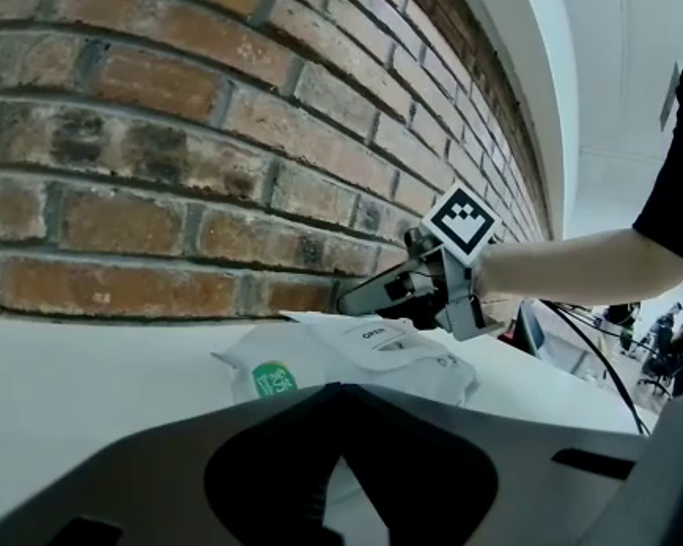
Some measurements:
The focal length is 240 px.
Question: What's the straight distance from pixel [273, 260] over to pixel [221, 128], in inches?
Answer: roughly 5.5 inches

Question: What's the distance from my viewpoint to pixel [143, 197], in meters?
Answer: Approximately 0.157 meters.

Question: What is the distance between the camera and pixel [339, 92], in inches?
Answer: It's about 9.3 inches away.

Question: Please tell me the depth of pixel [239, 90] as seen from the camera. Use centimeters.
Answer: It's about 17.6 centimeters away.

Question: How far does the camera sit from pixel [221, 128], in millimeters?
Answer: About 178 millimeters.

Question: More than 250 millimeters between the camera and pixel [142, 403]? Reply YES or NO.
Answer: NO

